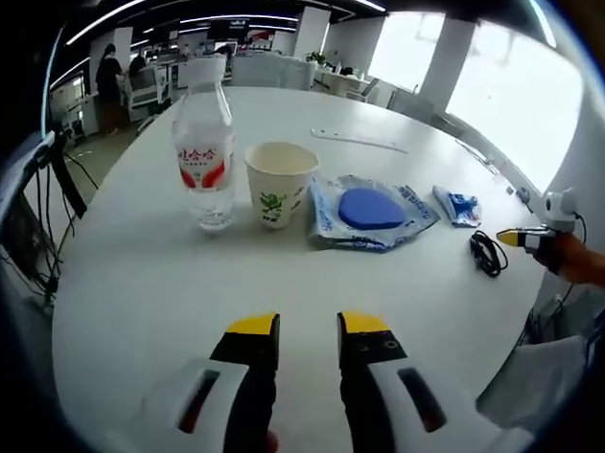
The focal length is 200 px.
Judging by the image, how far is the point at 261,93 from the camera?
69.4cm

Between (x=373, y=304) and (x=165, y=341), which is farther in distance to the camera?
(x=373, y=304)

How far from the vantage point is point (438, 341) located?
6.42 inches

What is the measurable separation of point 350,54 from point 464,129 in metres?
3.979

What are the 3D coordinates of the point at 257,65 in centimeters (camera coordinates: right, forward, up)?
(-24.5, 79.1, 84.3)

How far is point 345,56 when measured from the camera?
156.68 inches

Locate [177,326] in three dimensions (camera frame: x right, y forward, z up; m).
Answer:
(-0.113, 0.140, -0.089)

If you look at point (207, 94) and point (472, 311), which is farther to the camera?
point (472, 311)

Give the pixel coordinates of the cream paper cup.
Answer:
(281, 183)

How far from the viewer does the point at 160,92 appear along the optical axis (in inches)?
64.14

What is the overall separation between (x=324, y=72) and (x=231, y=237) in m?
3.506

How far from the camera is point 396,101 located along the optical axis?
5.731 ft

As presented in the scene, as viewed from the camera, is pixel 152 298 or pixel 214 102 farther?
pixel 152 298

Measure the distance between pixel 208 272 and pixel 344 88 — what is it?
152.21 inches

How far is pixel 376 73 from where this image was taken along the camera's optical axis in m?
3.222

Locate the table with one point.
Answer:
(140, 284)

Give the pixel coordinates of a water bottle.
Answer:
(204, 155)

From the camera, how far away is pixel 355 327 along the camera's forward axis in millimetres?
94

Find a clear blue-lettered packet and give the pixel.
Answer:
(332, 225)

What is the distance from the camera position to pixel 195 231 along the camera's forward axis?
211mm

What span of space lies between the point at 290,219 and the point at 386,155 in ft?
1.174
